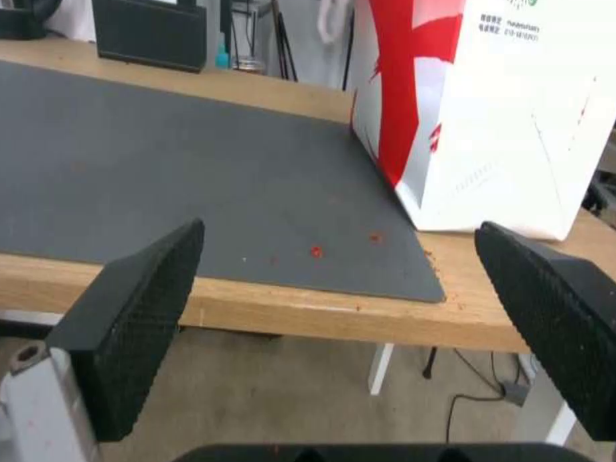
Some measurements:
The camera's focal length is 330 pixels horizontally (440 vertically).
(1) From the camera, how far is the spot at pixel <311, 75>? (Unit: centimeters) Answer in a sentence.
Solution: In this image, the depth of the spot at pixel <311, 75> is roughly 309.5 cm.
(2) For the log: distance between the spot at pixel <551, 210> and the spot at pixel <55, 296>? (Unit: centimeters) Answer in a sentence.
Solution: The 3D distance between the spot at pixel <551, 210> and the spot at pixel <55, 296> comes to 44.8 cm.
(3) How far back from the lens is the spot at pixel <373, 402>? (Unit: centimeters) Answer in a sentence.
Solution: Along the camera's viewing axis, the spot at pixel <373, 402> is 121.3 cm out.
